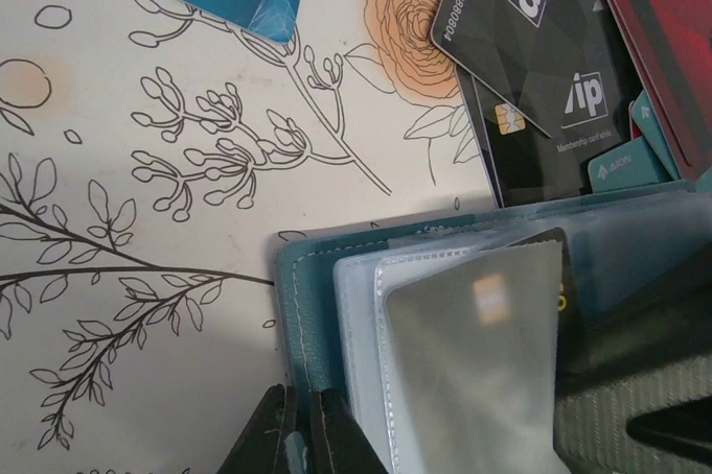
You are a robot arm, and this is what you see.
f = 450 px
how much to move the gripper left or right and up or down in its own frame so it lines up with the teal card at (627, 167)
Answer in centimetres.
To center the teal card at (627, 167) on the tool axis, the gripper moves 10.9 centimetres to the right and 3.3 centimetres up.

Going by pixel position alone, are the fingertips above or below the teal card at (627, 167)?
In the photo, the fingertips are below the teal card at (627, 167).

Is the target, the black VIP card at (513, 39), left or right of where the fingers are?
Looks like right.

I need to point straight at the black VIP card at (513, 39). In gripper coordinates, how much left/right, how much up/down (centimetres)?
Move the gripper 6.1 centimetres to the right and 7.2 centimetres up.

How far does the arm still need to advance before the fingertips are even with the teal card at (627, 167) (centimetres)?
Around 7.8 centimetres to go.

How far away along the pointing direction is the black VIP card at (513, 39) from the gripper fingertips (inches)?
Approx. 2.9 inches.

